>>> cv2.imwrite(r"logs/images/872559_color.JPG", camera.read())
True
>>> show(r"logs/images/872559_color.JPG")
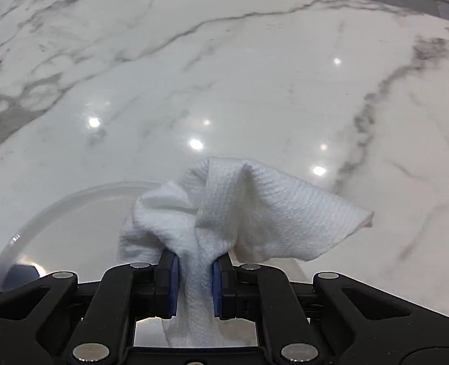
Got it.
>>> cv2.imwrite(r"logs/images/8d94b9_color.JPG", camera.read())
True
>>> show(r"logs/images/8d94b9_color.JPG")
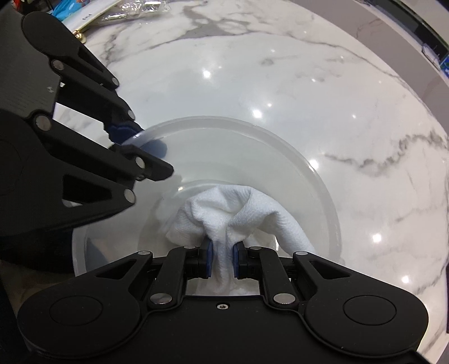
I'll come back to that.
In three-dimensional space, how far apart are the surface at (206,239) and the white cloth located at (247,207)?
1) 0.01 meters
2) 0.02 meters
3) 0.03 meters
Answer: 3
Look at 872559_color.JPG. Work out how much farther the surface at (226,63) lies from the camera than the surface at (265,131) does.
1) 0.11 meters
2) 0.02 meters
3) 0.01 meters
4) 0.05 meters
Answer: 4
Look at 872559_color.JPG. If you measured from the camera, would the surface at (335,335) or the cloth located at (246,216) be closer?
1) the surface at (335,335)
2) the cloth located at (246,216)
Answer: 1
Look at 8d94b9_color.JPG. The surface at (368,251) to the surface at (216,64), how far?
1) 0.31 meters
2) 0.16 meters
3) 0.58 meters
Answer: 1
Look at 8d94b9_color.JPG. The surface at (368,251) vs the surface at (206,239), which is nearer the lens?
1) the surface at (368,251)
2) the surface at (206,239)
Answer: 2
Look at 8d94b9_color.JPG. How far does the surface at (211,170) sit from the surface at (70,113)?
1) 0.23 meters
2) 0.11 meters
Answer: 1
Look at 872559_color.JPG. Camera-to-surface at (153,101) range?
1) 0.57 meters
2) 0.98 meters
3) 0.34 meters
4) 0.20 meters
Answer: 3
